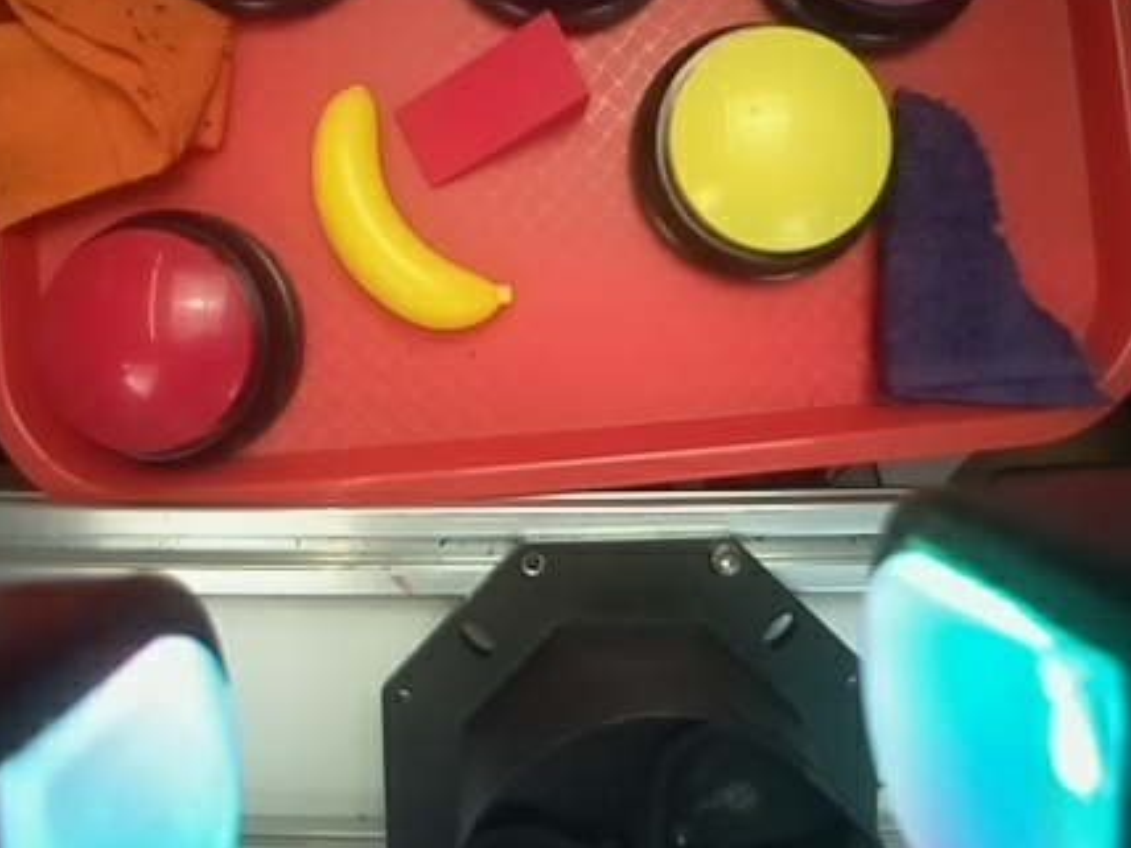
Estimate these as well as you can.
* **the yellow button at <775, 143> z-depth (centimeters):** 27.9
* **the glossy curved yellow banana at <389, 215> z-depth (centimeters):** 28.8
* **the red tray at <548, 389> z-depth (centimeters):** 30.8
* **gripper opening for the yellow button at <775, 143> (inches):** 3.0
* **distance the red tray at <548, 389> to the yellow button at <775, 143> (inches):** 4.4
